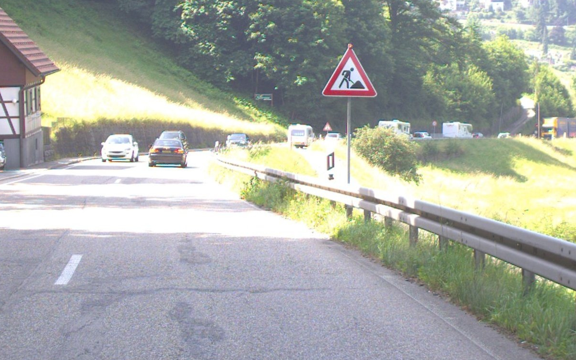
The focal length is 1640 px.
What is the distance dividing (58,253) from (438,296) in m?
6.49

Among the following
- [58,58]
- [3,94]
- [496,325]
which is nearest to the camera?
[496,325]

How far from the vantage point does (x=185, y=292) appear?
1547 cm

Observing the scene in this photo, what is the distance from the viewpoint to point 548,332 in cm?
1153

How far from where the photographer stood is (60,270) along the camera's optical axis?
17.9 metres

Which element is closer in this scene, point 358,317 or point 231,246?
point 358,317

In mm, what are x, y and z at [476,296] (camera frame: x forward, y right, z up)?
(14154, 1614, -993)

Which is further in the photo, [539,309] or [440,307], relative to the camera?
[440,307]

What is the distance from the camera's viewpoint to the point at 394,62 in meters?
25.1

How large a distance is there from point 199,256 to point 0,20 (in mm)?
50685

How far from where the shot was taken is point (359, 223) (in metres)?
24.6

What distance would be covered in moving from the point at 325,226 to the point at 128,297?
11257mm

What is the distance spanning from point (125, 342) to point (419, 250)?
23.8 feet

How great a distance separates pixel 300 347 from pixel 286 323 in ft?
4.58

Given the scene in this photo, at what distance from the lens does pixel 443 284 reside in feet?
51.7

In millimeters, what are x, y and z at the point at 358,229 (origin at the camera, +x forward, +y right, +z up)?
(23262, 991, -696)

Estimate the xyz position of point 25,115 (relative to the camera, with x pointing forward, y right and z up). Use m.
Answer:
(69.78, -11.19, 2.73)

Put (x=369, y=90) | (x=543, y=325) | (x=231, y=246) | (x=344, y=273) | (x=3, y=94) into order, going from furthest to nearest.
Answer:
(x=3, y=94) → (x=369, y=90) → (x=231, y=246) → (x=344, y=273) → (x=543, y=325)

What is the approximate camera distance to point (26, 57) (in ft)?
228

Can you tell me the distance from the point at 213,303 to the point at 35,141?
56.5 m

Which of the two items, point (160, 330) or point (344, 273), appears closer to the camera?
point (160, 330)

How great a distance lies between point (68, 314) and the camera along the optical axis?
44.5ft

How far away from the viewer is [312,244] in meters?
22.3
